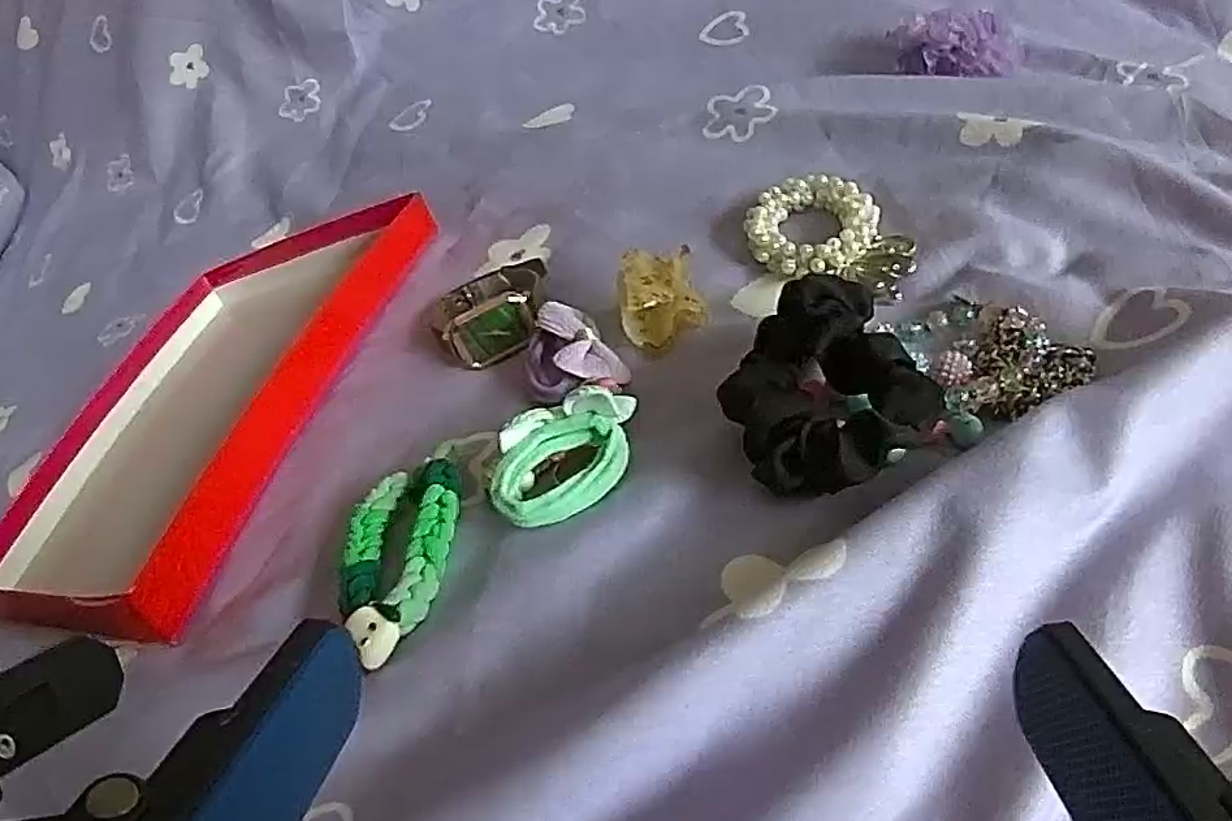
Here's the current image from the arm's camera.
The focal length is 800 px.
- If the gripper always grabs whichever remaining object is closest to the camera, would it grab the black scrunchie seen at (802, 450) later than the purple pompom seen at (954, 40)?
- No
- With only the camera's flash lighting them and equally reflective surfaces, which should I tell someone will look dimmer, the purple pompom or the black scrunchie?
- The purple pompom
- To put the black scrunchie dead centre, is aiming the camera a bit more to the left the correct fix?
- No
- With pixel rows counted downward from the top edge, which has the smaller row number, the purple pompom or the black scrunchie?
- The purple pompom
